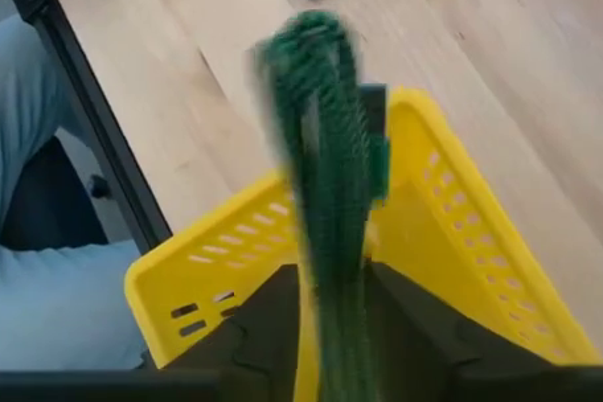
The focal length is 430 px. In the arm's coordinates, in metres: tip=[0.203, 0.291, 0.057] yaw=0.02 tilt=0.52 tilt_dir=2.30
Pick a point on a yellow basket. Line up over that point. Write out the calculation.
Yellow basket: at (443, 236)
Spot straight below the gripper: (335, 281)
Error right in the picture ≈ 0.024 m
Error up in the picture ≈ 0.010 m
Picture right, in the arm's axes = (cos(yaw), sin(yaw)) = (cos(0.02), sin(0.02)) = (1.000, 0.020)
Picture up, in the arm's axes = (-sin(yaw), cos(yaw)) = (-0.020, 1.000)
Move = error right × picture right + error up × picture up = 0.024 × (1.000, 0.020) + 0.010 × (-0.020, 1.000) = (0.024, 0.010) m
Target = tip + move = (0.203, 0.291) + (0.024, 0.010) = (0.227, 0.301) m
Distance to move = √(0.024² + 0.010²) = 0.026 m
Lined up to begin with (within 0.02 m)? 0.026 ≥ 0.02, so no
